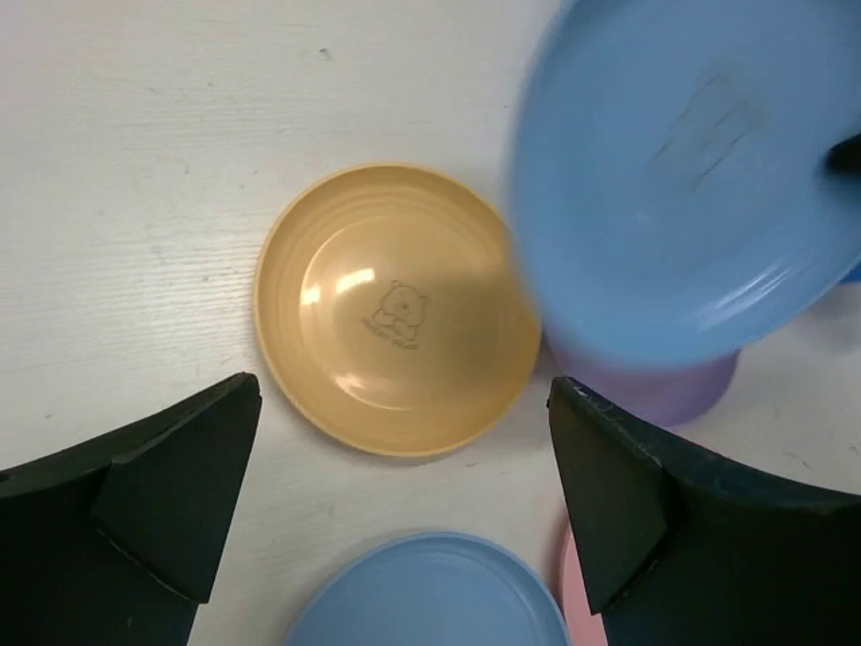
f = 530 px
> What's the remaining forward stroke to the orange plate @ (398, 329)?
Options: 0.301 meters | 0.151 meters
0.151 meters
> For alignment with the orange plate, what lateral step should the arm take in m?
left by 0.011 meters
